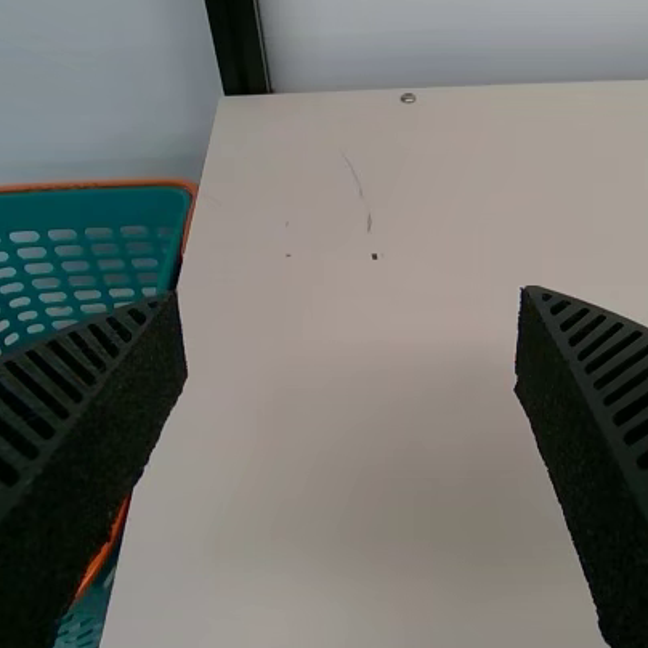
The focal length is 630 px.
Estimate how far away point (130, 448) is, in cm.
11.2
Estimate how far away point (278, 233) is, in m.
0.435
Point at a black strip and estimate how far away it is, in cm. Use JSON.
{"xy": [236, 37], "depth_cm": 53.1}
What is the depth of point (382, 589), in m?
0.277
